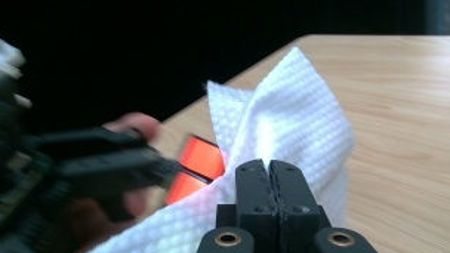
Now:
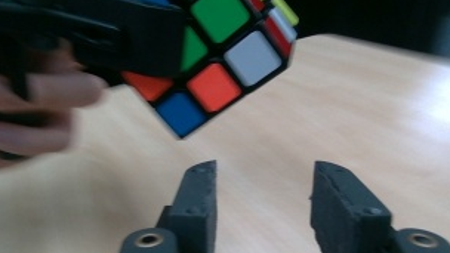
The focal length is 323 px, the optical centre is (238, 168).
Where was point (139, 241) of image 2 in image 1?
on the gripper
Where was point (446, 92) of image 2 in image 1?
[438, 65]
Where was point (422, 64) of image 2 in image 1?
[411, 41]
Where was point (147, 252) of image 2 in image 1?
on the gripper
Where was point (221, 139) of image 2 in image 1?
hidden
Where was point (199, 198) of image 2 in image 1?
on the gripper
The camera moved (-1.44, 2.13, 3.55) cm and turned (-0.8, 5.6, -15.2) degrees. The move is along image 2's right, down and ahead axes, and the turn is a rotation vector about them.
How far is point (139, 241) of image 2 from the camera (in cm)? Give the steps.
Same point in image 1: it moves with the camera, so can't triangulate
Depth by eye: about 6.8 cm
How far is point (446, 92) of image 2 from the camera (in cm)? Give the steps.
Same point in image 1: (438, 65)
Lens distortion: small
With the camera's turn undone = (438, 65) rotated by (0.8, -5.6, 15.2) degrees = (417, 115)
Parallax in x = 417 - 446 = -29 px
Pixels from centre = 417 - 238 = 179 px
Depth = (focal length * move right - pixels from centre * move ahead) / parallax = (323 * (-1.44) - 179 * 3.55) / (-29) = (-465.12 - 635.45) / (-29) = -1100.57 / (-29) = 38.0 cm
